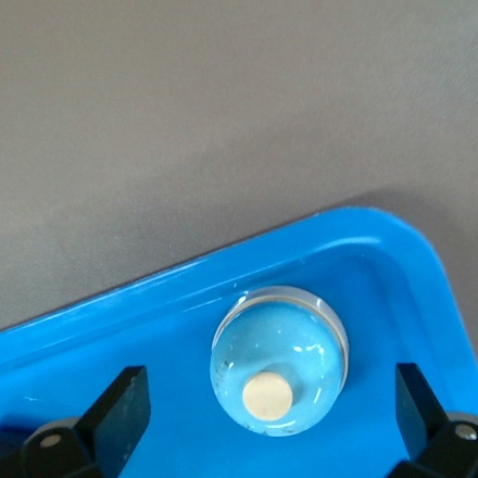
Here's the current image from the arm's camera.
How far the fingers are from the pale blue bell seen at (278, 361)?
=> 0.007 m
